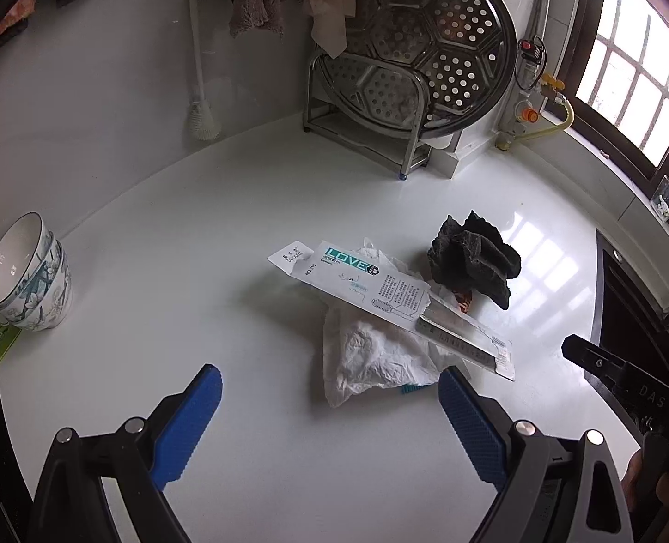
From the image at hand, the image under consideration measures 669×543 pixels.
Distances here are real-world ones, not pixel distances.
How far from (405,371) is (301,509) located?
0.444 ft

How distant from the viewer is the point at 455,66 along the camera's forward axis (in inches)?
10.40

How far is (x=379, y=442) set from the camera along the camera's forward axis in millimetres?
193

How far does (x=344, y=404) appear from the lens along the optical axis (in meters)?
0.21

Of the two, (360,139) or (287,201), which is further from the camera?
(360,139)

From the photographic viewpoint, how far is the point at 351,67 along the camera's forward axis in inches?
13.82

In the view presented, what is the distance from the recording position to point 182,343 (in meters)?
0.23

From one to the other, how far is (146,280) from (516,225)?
20.58 inches

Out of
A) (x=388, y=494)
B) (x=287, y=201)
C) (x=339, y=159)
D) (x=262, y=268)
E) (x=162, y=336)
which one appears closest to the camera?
(x=388, y=494)

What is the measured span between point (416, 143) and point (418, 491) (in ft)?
1.34

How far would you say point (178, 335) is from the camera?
231 millimetres

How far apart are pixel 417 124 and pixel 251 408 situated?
38.0cm

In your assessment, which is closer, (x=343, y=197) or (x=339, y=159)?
(x=343, y=197)

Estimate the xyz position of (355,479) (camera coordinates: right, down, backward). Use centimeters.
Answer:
(1.7, 15.8, -17.4)

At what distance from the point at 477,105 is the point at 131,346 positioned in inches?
18.68

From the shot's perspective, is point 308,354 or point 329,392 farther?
point 308,354

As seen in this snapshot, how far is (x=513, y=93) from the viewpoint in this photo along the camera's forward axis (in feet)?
1.46

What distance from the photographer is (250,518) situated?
14.5 cm

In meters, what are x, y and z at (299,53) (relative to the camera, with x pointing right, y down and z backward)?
(-0.056, -0.362, -0.363)

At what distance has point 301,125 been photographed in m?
0.47

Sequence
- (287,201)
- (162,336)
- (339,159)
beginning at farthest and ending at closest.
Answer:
1. (339,159)
2. (287,201)
3. (162,336)

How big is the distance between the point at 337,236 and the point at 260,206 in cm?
10.7

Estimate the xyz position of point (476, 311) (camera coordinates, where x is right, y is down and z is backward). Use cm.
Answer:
(15.4, 4.1, -27.8)
